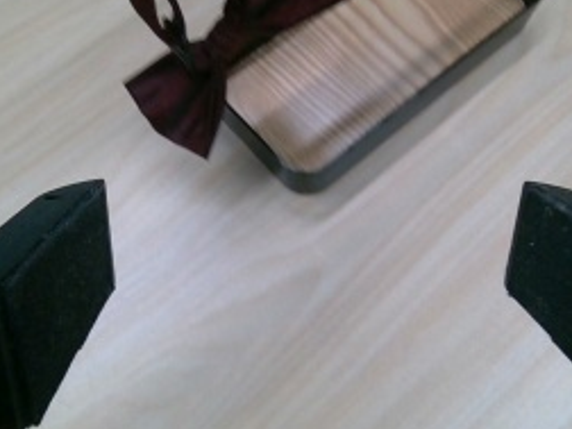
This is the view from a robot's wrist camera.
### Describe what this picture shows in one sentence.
A dark-edged object with a wood-grain top and a dark red ribbon tied in a bow sits on a pale wooden surface, with two black gripper fingers at the sides of the view.

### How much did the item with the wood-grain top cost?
The photo can't tell me its price.

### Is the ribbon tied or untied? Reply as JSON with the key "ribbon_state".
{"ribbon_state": "tied"}

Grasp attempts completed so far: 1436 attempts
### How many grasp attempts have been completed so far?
1436 attempts

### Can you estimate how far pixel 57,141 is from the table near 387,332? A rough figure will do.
227 millimetres or so.

